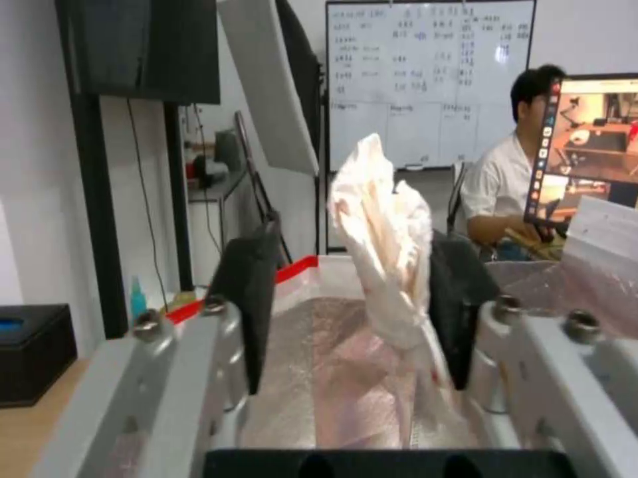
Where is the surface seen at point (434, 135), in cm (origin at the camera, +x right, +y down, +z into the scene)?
(98.9, -67.4, 276.2)

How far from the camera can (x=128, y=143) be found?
986 mm

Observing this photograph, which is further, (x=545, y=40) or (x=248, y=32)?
(x=545, y=40)

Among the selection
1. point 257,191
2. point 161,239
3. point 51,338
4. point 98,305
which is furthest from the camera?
point 257,191

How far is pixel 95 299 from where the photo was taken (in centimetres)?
86.1

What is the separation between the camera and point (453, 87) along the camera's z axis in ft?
8.837

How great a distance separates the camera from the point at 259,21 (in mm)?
1383

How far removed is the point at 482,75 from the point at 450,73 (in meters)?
0.301

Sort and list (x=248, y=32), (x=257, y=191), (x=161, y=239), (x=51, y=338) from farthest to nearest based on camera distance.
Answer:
(x=257, y=191) → (x=248, y=32) → (x=161, y=239) → (x=51, y=338)

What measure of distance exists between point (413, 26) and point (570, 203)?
1.883 meters

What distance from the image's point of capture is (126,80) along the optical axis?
2.345 feet

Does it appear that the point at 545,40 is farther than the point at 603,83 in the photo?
Yes

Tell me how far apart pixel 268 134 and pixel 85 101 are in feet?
3.825

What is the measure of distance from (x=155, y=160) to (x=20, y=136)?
525 mm

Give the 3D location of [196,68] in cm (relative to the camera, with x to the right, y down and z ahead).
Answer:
(-43.0, -44.6, 111.6)

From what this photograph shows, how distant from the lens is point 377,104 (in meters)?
2.627

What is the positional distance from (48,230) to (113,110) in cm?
32.6

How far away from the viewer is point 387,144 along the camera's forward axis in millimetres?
2686

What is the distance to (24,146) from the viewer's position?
25.31 inches

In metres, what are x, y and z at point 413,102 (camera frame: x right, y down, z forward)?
(0.772, -0.853, 2.664)

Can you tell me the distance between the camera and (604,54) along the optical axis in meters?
2.838

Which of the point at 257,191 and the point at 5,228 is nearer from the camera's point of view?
the point at 5,228

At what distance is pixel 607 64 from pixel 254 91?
3.160 m
